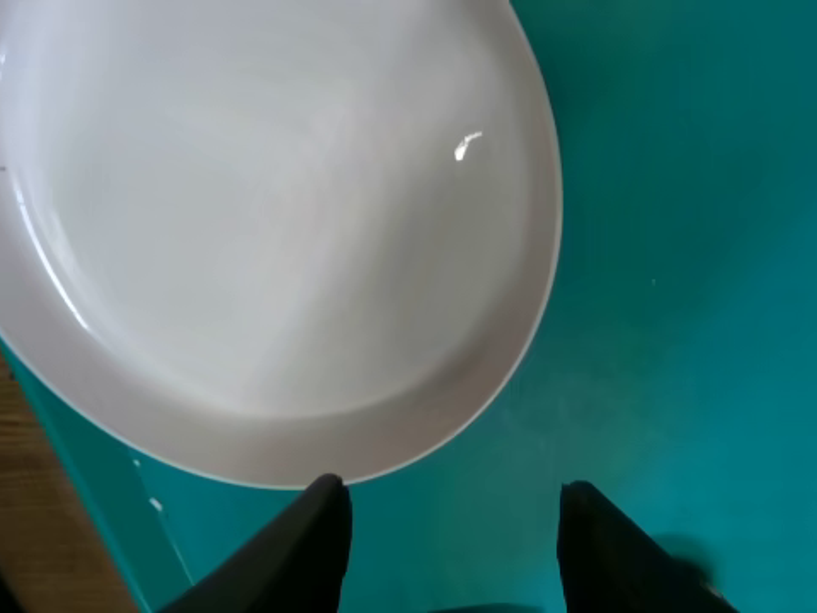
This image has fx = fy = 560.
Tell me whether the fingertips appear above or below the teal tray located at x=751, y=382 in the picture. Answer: The fingertips appear below the teal tray located at x=751, y=382 in the picture.
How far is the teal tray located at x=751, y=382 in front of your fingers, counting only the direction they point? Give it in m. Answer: 0.074 metres or so.
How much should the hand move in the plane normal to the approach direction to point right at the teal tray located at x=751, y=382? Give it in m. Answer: Move 0.093 metres right and 0.024 metres down.
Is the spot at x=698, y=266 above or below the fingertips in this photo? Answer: In the photo, the spot at x=698, y=266 is above the fingertips.
